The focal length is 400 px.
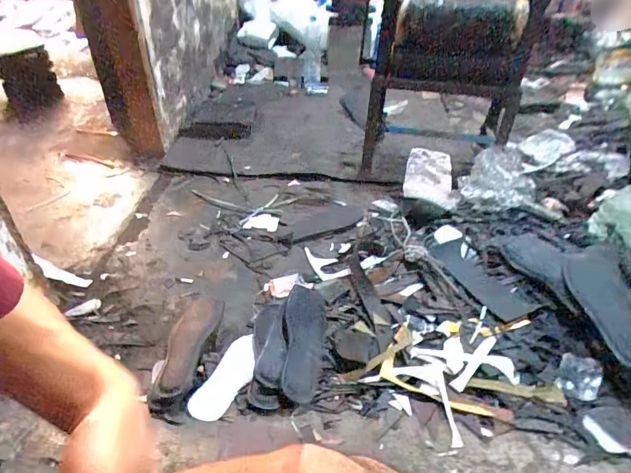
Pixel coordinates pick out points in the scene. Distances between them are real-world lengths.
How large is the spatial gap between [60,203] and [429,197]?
1133 millimetres

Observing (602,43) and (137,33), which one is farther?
(602,43)

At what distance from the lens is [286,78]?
2029 mm

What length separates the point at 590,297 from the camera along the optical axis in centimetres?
82.1

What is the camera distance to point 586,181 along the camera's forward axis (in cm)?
124.9

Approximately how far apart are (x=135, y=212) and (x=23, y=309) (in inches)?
38.19

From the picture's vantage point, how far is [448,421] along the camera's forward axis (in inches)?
27.07

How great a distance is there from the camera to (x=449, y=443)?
644 millimetres

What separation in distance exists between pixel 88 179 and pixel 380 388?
1.24 m

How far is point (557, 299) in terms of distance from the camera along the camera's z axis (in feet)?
2.72

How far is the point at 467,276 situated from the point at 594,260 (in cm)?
24.5

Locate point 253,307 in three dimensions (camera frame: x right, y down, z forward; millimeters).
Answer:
(-140, 159, 894)

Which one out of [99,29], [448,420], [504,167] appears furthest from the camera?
[99,29]

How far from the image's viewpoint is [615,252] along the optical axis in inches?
35.07

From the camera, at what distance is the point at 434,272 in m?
0.94

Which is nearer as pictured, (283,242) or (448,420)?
(448,420)

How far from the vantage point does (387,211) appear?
1.17 m

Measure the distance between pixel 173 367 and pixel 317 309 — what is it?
12.65 inches

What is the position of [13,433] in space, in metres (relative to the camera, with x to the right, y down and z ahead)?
(-0.468, 0.306, 0.597)

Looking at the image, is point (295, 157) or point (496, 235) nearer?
point (496, 235)

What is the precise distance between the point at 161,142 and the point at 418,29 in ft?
3.52

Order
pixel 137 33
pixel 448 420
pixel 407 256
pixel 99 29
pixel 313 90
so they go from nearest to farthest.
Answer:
pixel 448 420 → pixel 407 256 → pixel 137 33 → pixel 99 29 → pixel 313 90

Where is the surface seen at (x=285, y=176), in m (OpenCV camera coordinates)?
(-0.101, -0.200, 1.340)
